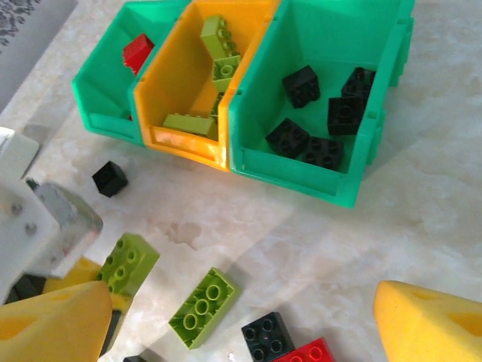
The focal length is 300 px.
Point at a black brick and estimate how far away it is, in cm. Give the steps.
Pixel: (267, 336)
Endpoints: (247, 348), (286, 329)
Size in the image = √((286 - 247)² + (348 - 329)²) = 43 px
Actual size ≈ 3.4 cm
Distance from the camera = focal length · actual size / size in the image = 300 · 3.4 / 43 = 23.7 cm
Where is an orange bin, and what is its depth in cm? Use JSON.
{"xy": [184, 145], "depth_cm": 31.7}
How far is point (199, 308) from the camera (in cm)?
26.4
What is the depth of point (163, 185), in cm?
35.8
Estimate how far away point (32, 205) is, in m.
0.158
